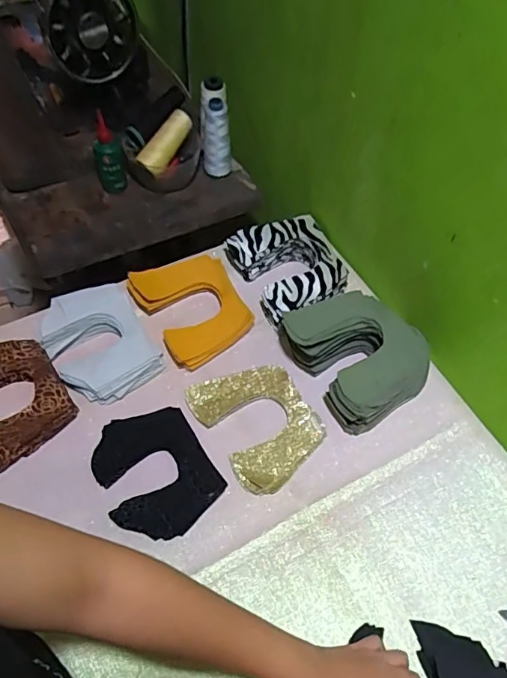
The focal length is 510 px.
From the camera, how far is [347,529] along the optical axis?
1.858 feet

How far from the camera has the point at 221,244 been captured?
0.816 meters

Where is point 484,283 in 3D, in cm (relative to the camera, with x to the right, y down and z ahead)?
(26.5, -5.8, 60.0)

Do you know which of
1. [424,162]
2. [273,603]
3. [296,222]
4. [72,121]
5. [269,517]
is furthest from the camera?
[72,121]

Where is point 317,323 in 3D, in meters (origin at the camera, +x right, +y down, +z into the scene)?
(0.083, -0.014, 0.671)

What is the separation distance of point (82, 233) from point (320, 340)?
45.4 cm

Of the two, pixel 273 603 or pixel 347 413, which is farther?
pixel 347 413

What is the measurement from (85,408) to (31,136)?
1.796 ft

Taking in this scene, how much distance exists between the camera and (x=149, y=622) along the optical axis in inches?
12.85

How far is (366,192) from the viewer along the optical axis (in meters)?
0.778

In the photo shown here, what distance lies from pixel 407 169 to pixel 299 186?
0.996ft

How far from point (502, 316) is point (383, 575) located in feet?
1.066

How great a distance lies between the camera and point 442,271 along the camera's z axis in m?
0.659

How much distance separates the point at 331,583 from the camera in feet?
1.733

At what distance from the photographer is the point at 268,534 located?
560 mm

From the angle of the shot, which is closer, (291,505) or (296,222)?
(291,505)

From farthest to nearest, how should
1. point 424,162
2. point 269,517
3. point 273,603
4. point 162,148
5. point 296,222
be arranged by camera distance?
1. point 162,148
2. point 296,222
3. point 424,162
4. point 269,517
5. point 273,603

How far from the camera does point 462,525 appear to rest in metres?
0.576

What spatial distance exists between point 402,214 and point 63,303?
46.5 centimetres

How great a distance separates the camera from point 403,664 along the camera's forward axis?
17.11 inches

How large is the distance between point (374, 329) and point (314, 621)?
369 mm

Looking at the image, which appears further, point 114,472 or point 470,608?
point 114,472

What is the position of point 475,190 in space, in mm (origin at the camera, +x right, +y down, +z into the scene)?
(237, -151, 580)
